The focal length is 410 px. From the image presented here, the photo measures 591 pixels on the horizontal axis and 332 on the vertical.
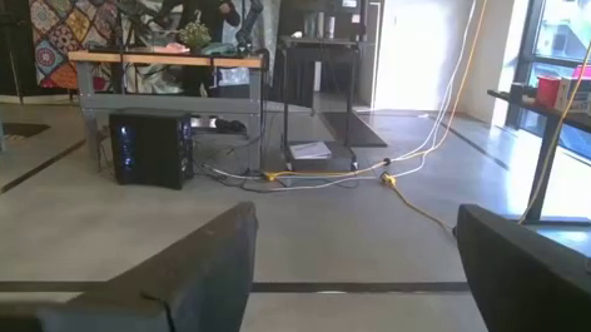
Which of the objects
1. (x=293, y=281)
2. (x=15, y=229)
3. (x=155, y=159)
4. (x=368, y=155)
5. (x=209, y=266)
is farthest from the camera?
(x=368, y=155)

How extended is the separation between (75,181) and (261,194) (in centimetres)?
132.5

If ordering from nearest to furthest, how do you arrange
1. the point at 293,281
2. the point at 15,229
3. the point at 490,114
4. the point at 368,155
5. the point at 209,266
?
the point at 209,266, the point at 293,281, the point at 15,229, the point at 368,155, the point at 490,114

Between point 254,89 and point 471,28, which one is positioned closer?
point 254,89

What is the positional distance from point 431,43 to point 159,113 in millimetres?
3146

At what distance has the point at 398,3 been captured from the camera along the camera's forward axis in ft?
14.12

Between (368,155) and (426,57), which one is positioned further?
(426,57)

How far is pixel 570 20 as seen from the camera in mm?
3340

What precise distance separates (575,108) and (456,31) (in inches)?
112.11

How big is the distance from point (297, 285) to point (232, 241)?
1.84 meters

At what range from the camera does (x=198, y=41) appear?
2860 mm

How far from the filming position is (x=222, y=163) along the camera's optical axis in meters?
3.21

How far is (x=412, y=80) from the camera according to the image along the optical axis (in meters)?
4.57

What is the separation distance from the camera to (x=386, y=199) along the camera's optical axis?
2.76 meters

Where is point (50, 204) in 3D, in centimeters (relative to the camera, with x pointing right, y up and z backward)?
(-149.9, -23.8, -253.4)

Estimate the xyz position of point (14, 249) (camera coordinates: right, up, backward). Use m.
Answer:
(-1.394, -0.417, -2.057)

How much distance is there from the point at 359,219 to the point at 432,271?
608 millimetres

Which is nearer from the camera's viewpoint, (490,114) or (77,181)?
(77,181)

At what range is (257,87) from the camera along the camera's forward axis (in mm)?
2918

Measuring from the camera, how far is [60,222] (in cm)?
232.8

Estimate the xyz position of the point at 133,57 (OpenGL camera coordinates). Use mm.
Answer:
(-1043, 705, -2635)

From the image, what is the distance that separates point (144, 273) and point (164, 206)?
104.49 inches

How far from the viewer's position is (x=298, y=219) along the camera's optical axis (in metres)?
2.46
